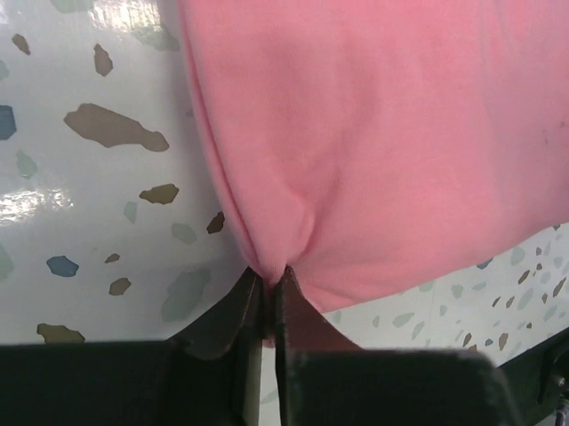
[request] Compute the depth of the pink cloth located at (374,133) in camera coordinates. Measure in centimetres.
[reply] 14.4 cm
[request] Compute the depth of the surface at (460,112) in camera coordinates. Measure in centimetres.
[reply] 16.0 cm
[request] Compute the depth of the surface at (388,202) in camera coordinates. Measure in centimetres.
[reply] 15.5 cm
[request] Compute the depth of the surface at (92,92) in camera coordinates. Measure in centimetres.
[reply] 10.8 cm
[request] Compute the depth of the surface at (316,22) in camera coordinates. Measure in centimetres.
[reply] 12.2 cm
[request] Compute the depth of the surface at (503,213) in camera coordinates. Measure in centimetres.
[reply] 18.8 cm
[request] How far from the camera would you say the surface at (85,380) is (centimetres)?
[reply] 3.1 cm
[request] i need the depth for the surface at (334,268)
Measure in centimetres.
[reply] 15.5 cm
